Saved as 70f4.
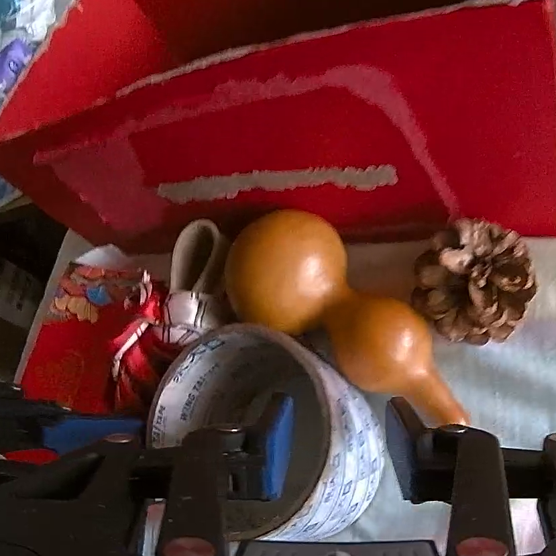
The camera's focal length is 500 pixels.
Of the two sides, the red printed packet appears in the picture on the left.
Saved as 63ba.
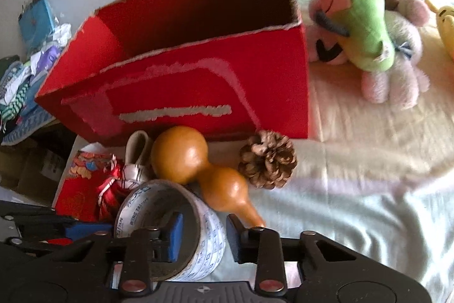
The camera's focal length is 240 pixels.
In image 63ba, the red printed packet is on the left.
